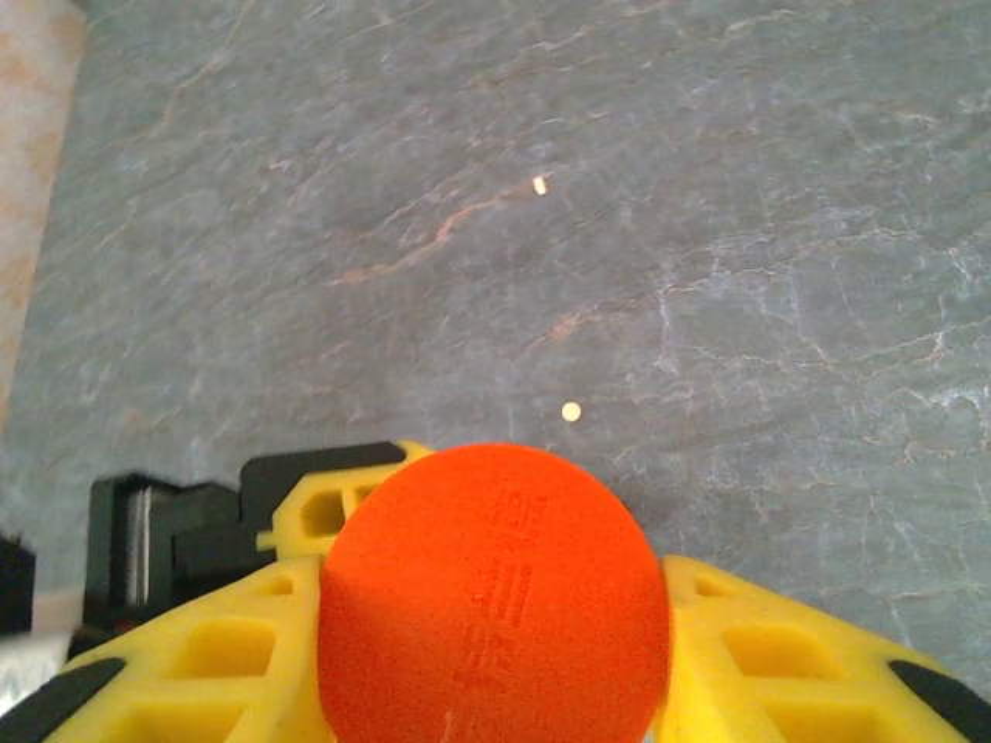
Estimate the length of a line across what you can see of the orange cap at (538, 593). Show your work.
Real size ≈ 4.5 cm
Opposite edges: (322, 593), (665, 593)
Size in the image = 665 - 322 = 343 px
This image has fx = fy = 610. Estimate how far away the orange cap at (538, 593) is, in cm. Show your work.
Depth = focal length * real size / size in the image = 610 * 4.5 / 343 = 8.0 cm
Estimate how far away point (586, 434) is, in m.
0.360
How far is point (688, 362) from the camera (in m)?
0.344
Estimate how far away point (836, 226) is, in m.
0.326
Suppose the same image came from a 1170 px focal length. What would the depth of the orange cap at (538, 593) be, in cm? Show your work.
Depth = focal length * real size / size in the image = 1170 * 4.5 / 343 = 15.3 cm
